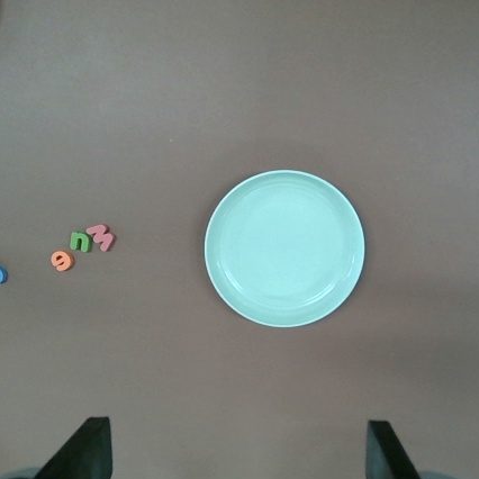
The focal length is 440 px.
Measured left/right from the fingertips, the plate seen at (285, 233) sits 3.2cm right.
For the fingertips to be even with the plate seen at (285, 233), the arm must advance 40.0cm.
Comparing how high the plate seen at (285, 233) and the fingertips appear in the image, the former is higher.
